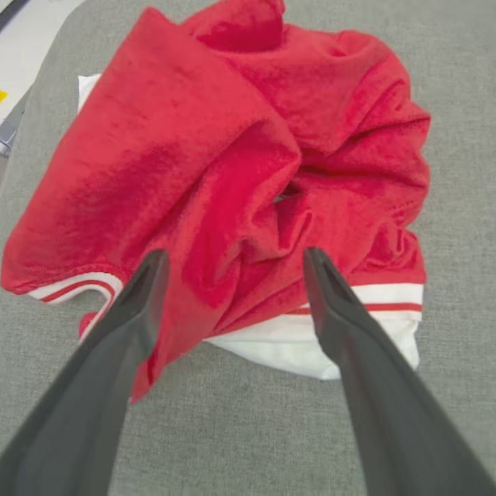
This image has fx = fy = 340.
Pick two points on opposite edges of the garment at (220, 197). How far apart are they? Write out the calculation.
Physical span ≈ 17.1 cm
Opposite edges: (33, 196), (422, 200)
Apparent span = √((422 − 33)² + (200 − 196)²) = 389 px
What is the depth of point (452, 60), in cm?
20.5
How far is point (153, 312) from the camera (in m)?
0.09
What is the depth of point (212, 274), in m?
0.12
